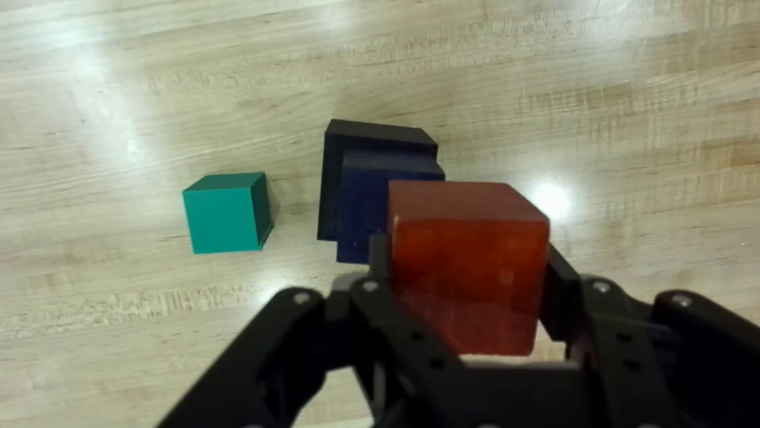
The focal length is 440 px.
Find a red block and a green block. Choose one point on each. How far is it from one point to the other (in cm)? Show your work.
Red block: pixel (466, 238), depth ≈ 13.9 cm
Green block: pixel (221, 220), depth ≈ 28.5 cm
Offset across the image ≈ 13.1 cm
Depth offset = 28.5 - 13.9 = 14.6 cm
Total distance = √(offset across the image² + depth offset²) = √(13.1² + 14.6²) = 19.6 cm
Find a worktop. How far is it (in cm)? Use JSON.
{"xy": [107, 351], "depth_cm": 36.8}
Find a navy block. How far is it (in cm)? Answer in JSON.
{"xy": [363, 204], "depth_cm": 21.0}
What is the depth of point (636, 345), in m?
0.093
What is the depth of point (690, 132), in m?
0.323
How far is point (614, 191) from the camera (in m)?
0.336
